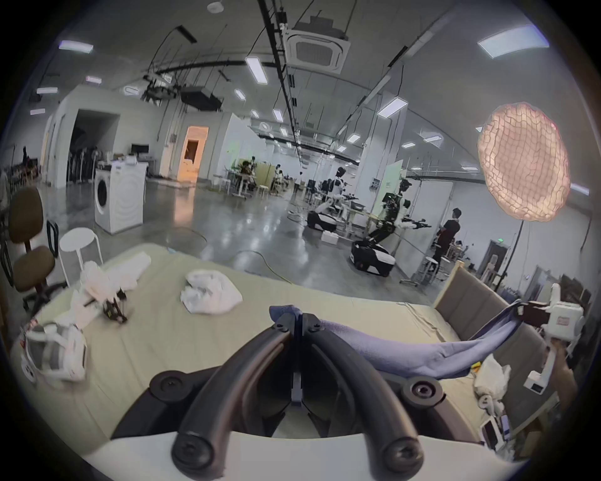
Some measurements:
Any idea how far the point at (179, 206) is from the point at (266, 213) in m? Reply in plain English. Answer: The direct distance between the point at (179, 206) and the point at (266, 213) works out to 2.03 meters.
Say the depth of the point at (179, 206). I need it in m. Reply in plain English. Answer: The point at (179, 206) is at a depth of 3.05 meters.
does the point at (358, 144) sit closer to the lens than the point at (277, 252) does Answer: nope
